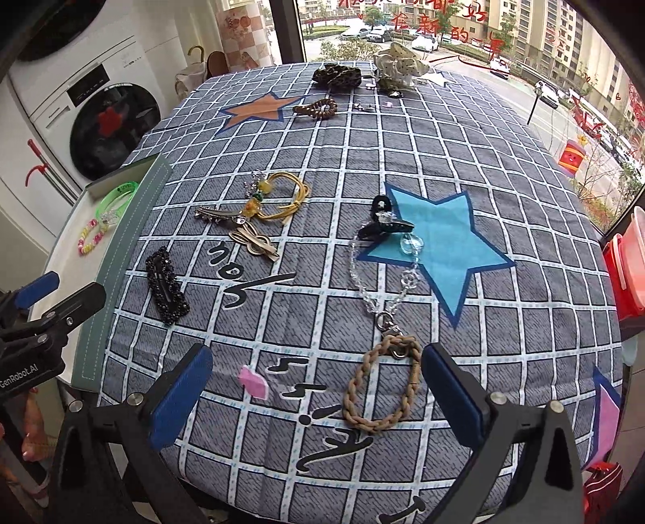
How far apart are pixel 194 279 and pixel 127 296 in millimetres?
86

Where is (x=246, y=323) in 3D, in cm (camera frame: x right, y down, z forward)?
(-4.9, 3.4, 16.9)

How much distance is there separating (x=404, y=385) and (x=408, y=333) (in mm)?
34

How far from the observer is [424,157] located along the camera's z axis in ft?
0.755

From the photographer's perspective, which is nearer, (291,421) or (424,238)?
(291,421)

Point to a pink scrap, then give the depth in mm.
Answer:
[252, 381], 147 mm

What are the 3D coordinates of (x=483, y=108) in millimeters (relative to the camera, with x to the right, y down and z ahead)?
(307, -305, 295)

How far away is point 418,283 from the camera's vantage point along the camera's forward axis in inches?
6.57

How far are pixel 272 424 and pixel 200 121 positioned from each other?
461 mm

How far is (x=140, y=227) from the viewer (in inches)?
8.99

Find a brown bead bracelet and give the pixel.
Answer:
[317,109]

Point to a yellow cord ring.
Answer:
(282, 198)

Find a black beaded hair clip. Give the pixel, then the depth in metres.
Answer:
(166, 284), 0.185 metres

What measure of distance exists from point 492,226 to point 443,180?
6.7 centimetres

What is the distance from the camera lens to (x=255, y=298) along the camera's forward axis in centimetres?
17.6

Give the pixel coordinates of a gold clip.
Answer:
(254, 244)

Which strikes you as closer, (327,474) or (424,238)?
(327,474)

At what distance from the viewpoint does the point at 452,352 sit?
141 mm

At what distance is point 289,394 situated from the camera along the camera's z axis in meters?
0.142

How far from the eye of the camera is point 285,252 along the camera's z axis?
0.628ft

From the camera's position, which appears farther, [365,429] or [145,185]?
[145,185]

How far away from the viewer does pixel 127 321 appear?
0.180 m

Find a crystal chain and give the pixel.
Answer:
(375,282)
